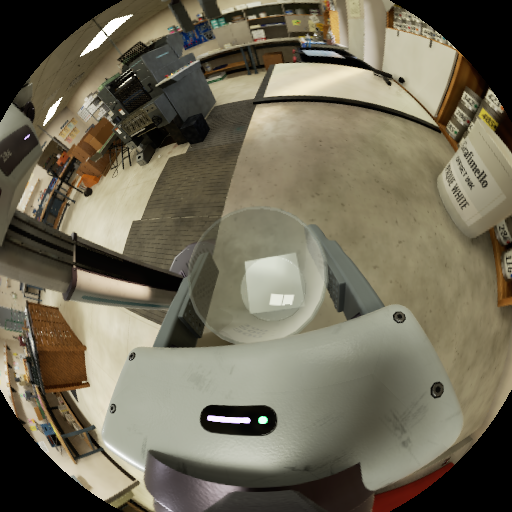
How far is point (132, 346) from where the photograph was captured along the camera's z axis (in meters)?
1.181

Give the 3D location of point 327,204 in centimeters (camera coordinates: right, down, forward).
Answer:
(12.0, -8.6, 26.6)

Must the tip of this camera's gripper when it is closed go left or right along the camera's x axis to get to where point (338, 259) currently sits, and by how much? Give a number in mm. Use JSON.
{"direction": "right", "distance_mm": 41}

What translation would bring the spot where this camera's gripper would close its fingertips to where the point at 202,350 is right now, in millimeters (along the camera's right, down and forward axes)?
(-19, 37, -97)

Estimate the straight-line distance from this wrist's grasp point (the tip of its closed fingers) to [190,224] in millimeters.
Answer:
1349

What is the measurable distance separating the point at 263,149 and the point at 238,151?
1.414 m

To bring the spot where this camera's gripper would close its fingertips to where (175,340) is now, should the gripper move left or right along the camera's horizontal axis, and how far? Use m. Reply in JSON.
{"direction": "left", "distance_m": 0.043}

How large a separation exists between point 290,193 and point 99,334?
2.427 meters

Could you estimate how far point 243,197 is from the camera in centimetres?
30.6

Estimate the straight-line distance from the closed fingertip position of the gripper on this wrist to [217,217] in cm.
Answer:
123.6

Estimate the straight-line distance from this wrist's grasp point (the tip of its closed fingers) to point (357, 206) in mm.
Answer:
216

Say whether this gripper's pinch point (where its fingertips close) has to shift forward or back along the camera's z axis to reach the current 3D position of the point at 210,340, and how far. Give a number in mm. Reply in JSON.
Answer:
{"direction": "forward", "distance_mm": 43}

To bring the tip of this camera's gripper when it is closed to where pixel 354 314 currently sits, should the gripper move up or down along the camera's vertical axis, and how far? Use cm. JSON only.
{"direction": "down", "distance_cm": 3.2}

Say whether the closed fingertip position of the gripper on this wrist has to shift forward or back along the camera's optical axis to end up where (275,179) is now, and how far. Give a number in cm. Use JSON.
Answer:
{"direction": "forward", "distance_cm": 15.6}

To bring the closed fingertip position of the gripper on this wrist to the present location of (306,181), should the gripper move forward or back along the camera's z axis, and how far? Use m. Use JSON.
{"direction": "forward", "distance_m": 0.141}

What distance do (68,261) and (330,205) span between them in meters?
0.626

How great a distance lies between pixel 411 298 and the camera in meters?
0.191

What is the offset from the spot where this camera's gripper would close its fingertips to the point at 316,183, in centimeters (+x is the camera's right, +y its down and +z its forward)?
(10.7, -12.4, 13.6)

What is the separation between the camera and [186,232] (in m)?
1.341

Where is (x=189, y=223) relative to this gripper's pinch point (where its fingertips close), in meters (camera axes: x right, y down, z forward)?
(-0.556, -0.264, 1.214)
